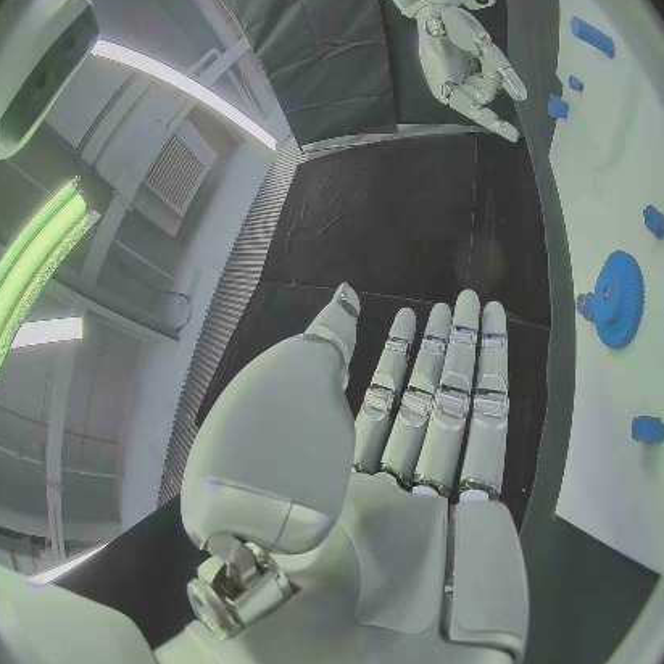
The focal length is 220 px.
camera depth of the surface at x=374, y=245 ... 0.889 meters.
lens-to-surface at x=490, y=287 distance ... 0.597 meters.
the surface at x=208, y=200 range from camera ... 2.080 meters.
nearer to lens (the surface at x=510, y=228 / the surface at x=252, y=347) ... The surface at x=510, y=228.
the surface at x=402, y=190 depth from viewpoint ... 0.890 meters.
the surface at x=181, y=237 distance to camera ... 2.014 meters.
